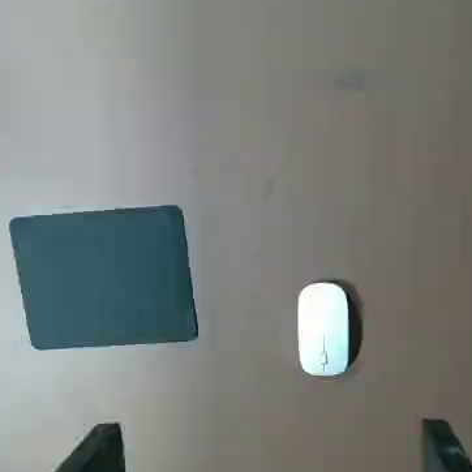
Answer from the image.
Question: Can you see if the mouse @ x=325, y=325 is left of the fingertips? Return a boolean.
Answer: false

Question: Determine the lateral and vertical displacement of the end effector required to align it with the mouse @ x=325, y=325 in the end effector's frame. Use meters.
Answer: Move the gripper 0.031 m right and 0.082 m down.

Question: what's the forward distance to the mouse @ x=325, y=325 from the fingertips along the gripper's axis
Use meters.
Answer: 0.416 m or so.

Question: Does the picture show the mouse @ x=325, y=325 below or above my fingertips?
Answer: The mouse @ x=325, y=325 appears above the fingertips in the picture.

